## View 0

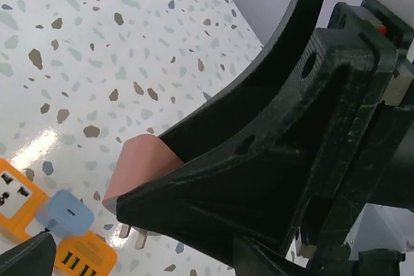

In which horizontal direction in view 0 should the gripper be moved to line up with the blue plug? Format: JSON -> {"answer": "left"}
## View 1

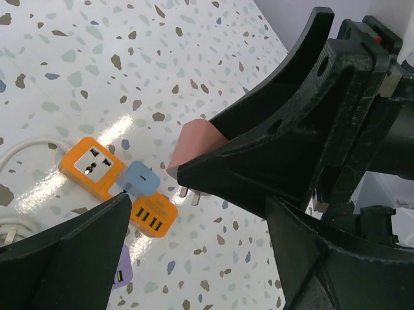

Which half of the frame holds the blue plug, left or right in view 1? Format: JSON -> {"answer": "left"}
